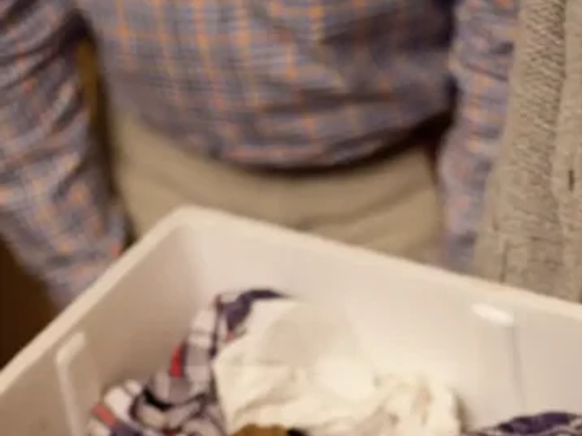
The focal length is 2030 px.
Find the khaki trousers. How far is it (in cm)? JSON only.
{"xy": [285, 197], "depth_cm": 185.6}
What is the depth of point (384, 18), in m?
1.675
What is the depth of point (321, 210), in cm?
186.6
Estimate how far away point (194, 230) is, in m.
1.726
